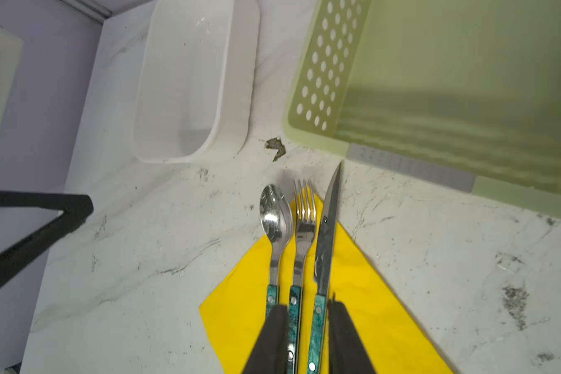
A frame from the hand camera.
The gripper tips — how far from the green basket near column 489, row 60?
Estimated at 25.1 cm.
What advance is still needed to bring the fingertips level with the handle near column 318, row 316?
Roughly 11.1 cm.
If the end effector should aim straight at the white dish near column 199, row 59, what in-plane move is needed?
About 15.7 cm left and 1.9 cm up.
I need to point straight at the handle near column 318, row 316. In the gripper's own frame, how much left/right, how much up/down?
Go 1.6 cm right and 15.7 cm down.
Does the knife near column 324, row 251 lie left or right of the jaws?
Right.
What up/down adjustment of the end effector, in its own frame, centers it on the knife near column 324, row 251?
Move the gripper 11.6 cm down.
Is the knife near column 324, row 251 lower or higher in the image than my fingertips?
In the image, the knife near column 324, row 251 appears higher than the fingertips.
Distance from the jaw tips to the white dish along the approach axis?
I'd say 39.2 cm.
